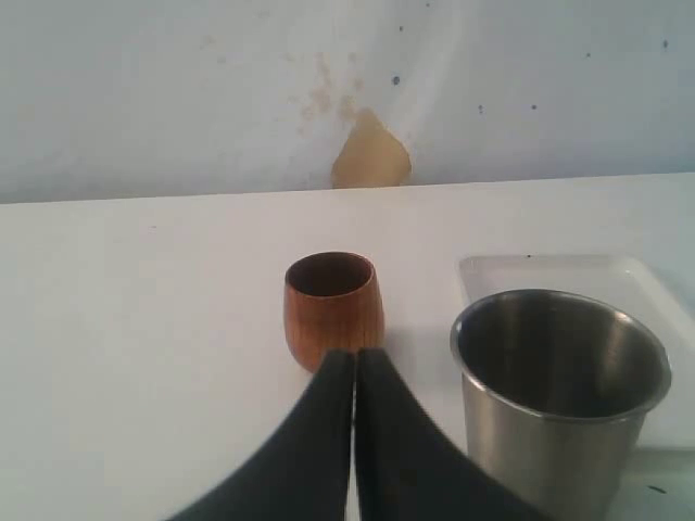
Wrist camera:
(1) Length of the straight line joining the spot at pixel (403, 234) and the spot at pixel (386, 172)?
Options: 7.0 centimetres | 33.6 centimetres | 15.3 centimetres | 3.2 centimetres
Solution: 15.3 centimetres
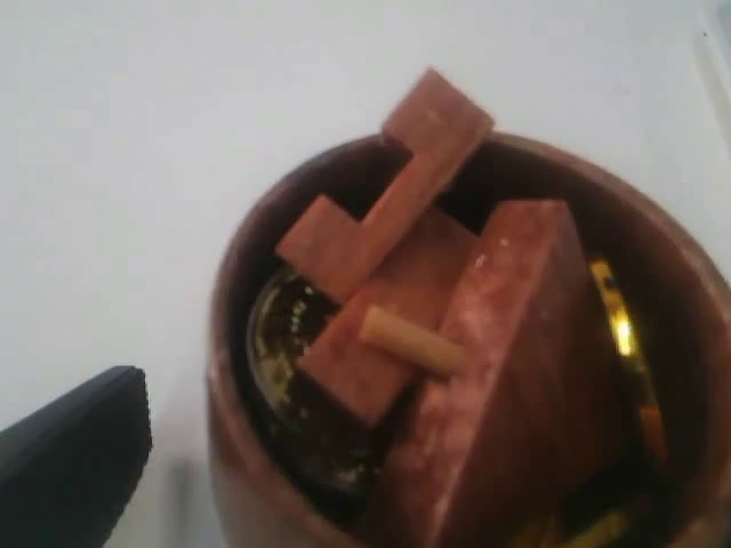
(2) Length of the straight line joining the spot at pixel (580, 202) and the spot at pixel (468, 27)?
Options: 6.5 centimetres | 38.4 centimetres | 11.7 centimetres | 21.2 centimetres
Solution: 21.2 centimetres
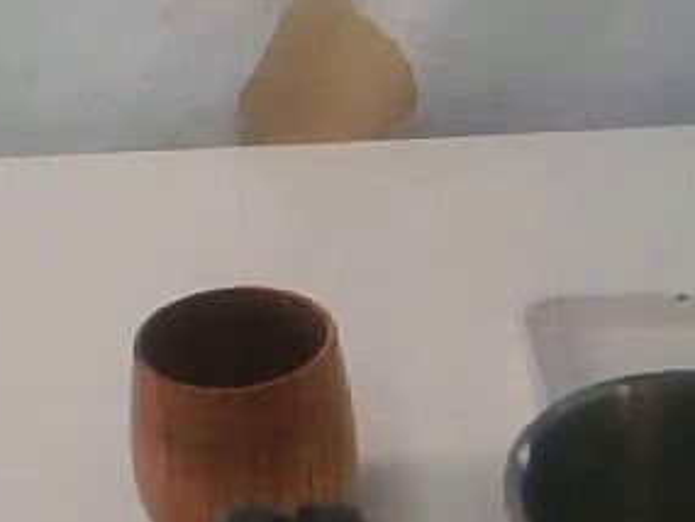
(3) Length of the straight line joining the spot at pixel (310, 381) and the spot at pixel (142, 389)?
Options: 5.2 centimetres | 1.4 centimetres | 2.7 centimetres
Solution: 5.2 centimetres
